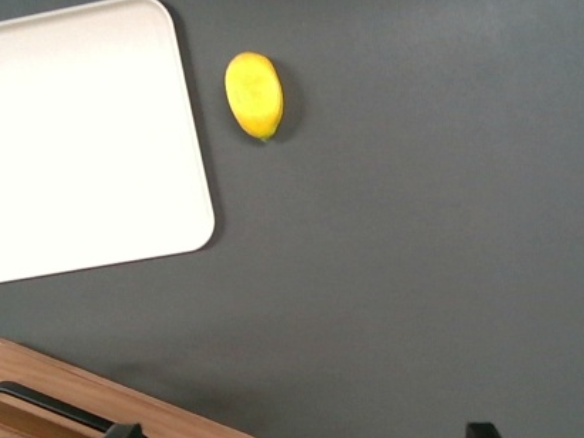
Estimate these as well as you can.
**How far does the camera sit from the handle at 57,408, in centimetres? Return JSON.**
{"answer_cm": 52.7}

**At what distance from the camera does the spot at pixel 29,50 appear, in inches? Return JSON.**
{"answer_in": 24.1}

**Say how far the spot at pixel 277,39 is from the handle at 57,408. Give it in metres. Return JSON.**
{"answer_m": 0.427}

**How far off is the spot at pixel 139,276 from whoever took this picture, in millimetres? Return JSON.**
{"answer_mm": 636}

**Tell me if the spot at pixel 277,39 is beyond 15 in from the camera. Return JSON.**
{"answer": true}

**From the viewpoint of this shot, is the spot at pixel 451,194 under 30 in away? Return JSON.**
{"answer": true}

